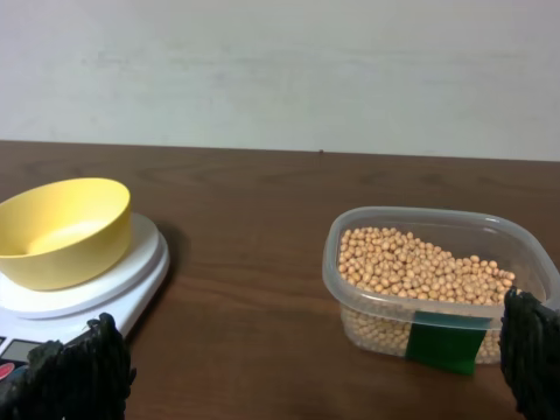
Operator: What direction should the gripper shift laterally to get closer to the bowl located at [50, 235]?
Robot: Left
Operator: Does the claw lie to the right of the scale located at [6, 316] here? Reply YES or NO.
Robot: YES
Operator: Answer down or up: on screen, which way is the bowl located at [50, 235] from the scale located at [6, 316]?
Robot: Up
Operator: If the gripper moves 12 inches straight forward, do its fingertips overshoot the position level with the scale located at [6, 316]? Reply YES or NO.
Robot: YES
